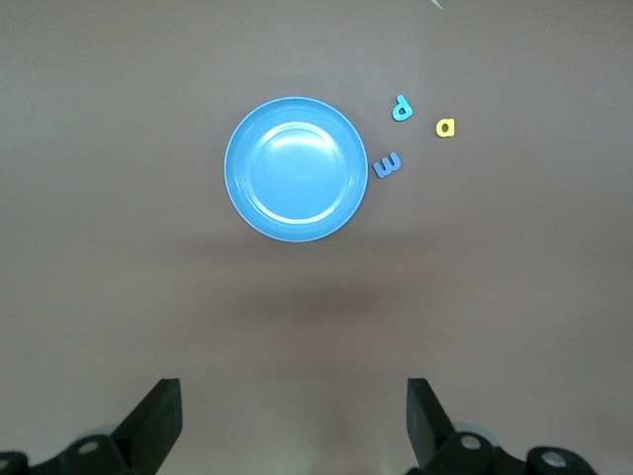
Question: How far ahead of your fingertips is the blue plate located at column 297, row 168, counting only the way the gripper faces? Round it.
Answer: That'd be 16 in.

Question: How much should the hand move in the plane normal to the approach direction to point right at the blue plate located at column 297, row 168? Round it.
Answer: The gripper should go 1 in left and 5 in up.

